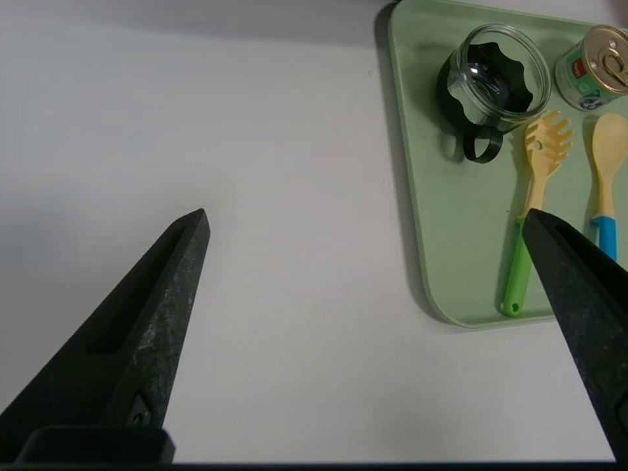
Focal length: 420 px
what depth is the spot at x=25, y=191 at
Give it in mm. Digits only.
249
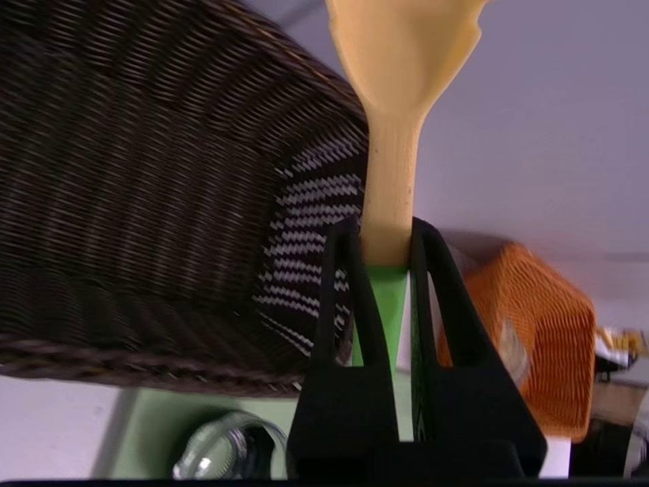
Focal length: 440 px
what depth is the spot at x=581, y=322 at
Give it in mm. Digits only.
590
